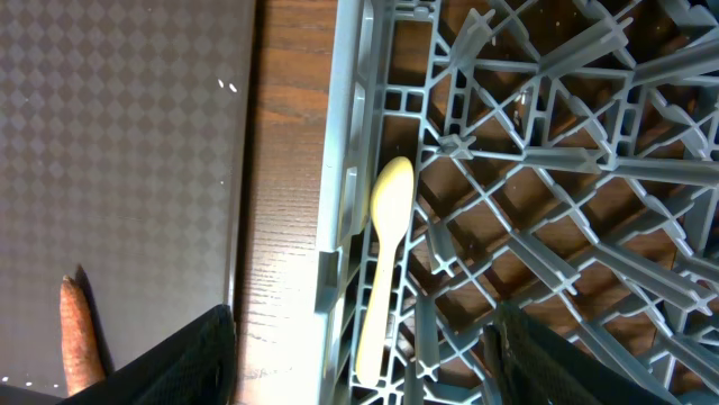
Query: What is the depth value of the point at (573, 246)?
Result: 24.2 cm
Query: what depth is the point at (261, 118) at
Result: 26.6 cm
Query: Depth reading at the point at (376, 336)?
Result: 24.2 cm
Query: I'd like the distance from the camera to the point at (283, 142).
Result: 26.6 cm
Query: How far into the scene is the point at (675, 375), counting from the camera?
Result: 24.0 cm
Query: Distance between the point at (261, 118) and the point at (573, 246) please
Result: 23.4 cm
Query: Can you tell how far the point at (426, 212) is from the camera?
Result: 24.3 cm
